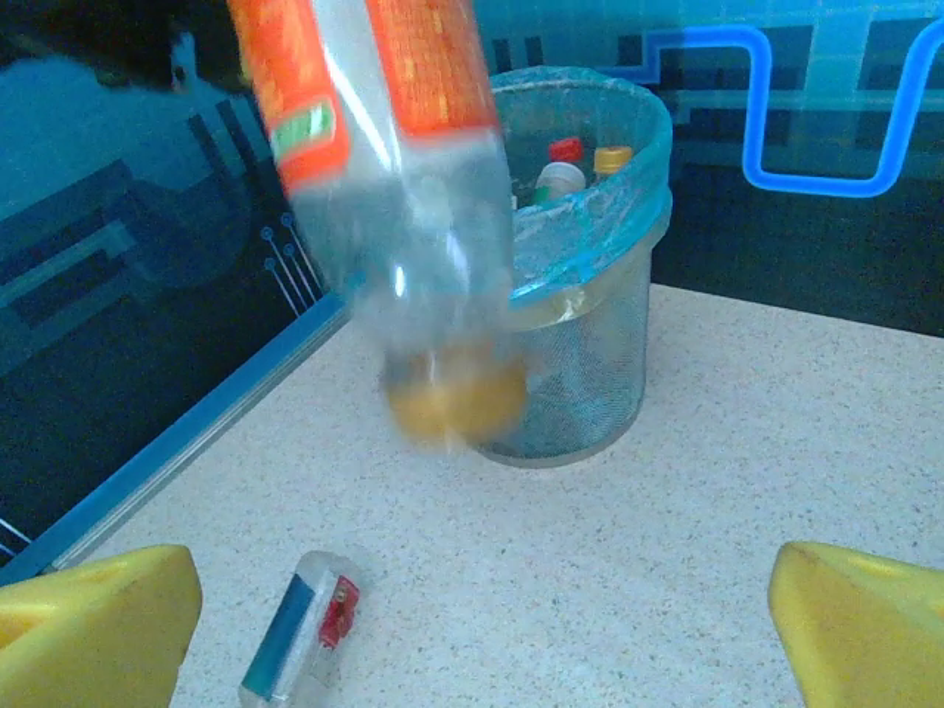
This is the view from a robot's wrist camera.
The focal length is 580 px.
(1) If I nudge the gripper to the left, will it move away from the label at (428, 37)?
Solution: No
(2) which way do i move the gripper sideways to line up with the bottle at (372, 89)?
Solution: left
